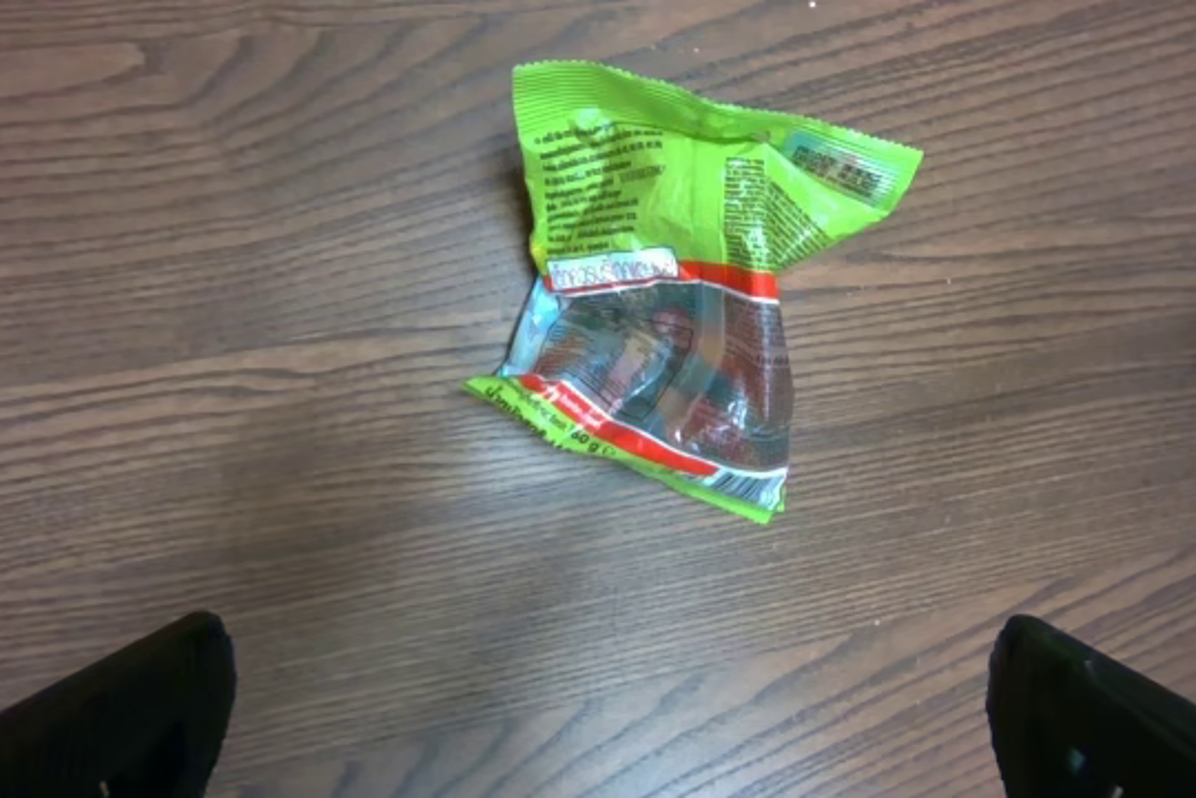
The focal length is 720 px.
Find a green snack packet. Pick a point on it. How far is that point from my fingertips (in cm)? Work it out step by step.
Where the fingertips would meet: at (594, 656), depth ≈ 9.5 cm
Green snack packet: at (694, 191), depth ≈ 24.8 cm
Ahead = object depth - fingertip depth = 24.8 - 9.5 = 15.3 cm
Right of the fingertips ≈ 3.3 cm
Down from the fingertips ≈ -10.6 cm
Total distance = √(ahead² + right² + down²) = √(15.3² + 3.3² + (-10.6)²) = 18.9 cm
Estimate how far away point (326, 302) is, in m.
0.279
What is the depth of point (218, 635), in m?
0.092
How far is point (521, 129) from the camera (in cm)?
24.8
